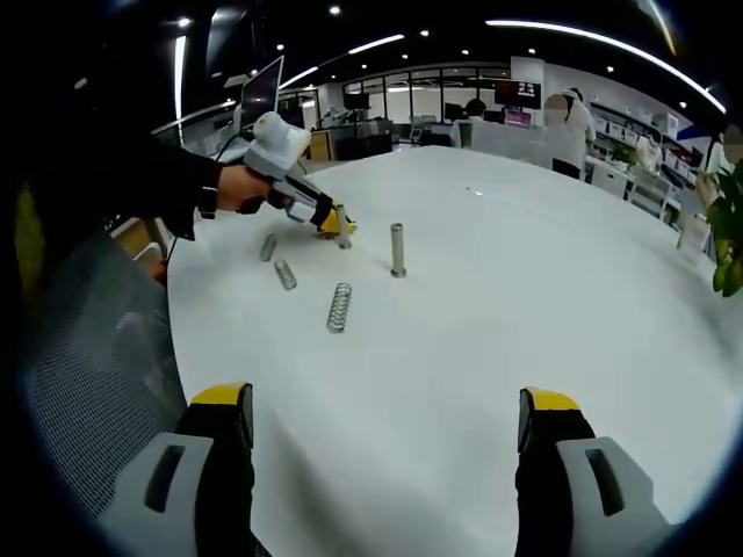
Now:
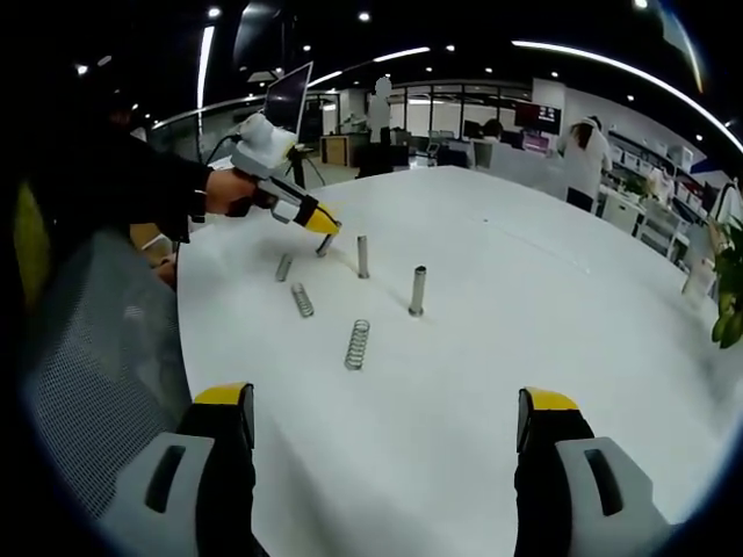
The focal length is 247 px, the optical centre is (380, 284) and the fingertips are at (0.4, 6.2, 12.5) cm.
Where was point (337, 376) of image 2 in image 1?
[320, 341]
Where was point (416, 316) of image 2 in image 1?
[399, 277]
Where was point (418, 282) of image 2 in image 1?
[396, 239]
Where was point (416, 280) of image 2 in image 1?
[393, 237]
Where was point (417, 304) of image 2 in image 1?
[399, 265]
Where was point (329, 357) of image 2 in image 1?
[312, 324]
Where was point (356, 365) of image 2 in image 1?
[338, 328]
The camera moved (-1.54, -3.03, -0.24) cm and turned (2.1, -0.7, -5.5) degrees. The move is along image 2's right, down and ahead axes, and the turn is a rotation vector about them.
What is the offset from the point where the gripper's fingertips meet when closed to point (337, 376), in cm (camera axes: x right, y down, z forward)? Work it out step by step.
Match in image 1: (320, 341)
Lens distortion: too large to triangulate
Depth ≈ 20.6 cm
Right of the camera ≈ -3.9 cm
Down from the camera ≈ 8.2 cm
From the fingertips = (right, down, depth) − fingertips = (-3.9, 8.2, 20.6) − (0.4, 6.2, 12.5) = (-4.3, 2.0, 8.1) cm
Is that point where the fingertips would close? no
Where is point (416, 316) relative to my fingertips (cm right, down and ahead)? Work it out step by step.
Match in image 1: (399, 277)
Lens distortion: small
Without the rotation = (399, 277) rotated by (-2.1, 0.7, 5.5) degrees = (402, 288)
Shift in y = 288 − 316 = -28 px
Pixels from centre = 288 − 284 = 4 px
Depth = (focal length × move down − pixels from centre × move ahead) / shift = (247 × (-3.03) − 4 × (-0.24)) / (-28) = (-748.41 − (-0.96)) / (-28) = -747.45 / (-28) = 26.7 cm
Right of the camera = (x − centre x) × depth / focal length = (416 − 380) × 26.7 / 247 = 3.9 cm
Down from the camera = (y − centre y) × depth / focal length = (316 − 284) × 26.7 / 247 = 3.5 cm
From the fingertips = (right, down, depth) − fingertips = (3.9, 3.5, 26.7) − (0.4, 6.2, 12.5) = (3.5, -2.7, 14.2) cm
Is that point where the fingertips would close? no
